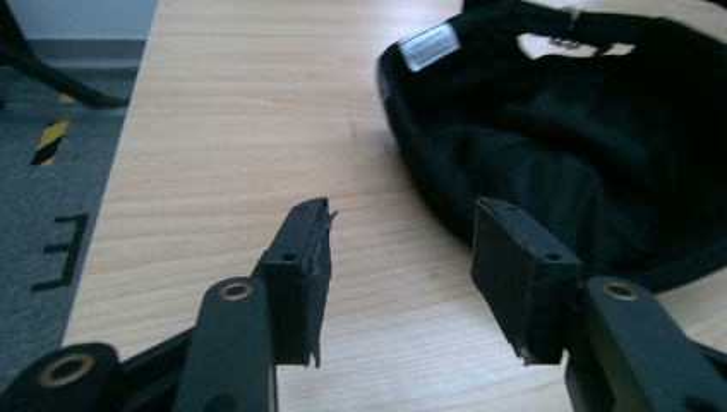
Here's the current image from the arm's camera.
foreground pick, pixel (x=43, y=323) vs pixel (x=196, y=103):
Pixel (x=196, y=103)
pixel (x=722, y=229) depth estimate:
19.4 cm
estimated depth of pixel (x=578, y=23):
24.9 cm
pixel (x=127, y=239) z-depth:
18.9 cm
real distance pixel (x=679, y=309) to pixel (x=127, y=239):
29.4 cm
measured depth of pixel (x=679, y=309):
20.0 cm
